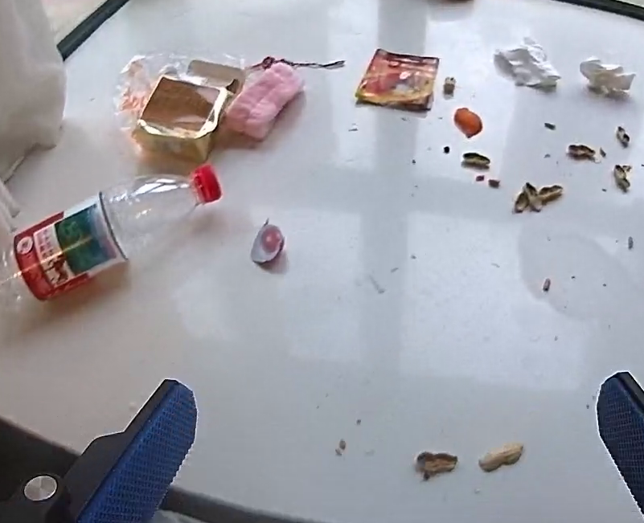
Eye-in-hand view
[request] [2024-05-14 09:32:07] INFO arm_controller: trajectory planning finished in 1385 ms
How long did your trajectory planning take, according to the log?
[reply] The trajectory planning took 1385 ms.
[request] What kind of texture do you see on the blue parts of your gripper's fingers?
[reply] A fine grid-like texture
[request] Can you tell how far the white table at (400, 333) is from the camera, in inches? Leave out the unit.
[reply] 13.9
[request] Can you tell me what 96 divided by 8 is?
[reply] 12
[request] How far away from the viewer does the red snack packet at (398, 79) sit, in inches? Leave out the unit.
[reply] 21.1
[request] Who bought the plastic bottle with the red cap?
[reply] I can't tell from the photo.
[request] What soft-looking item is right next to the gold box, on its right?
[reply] A pink cloth
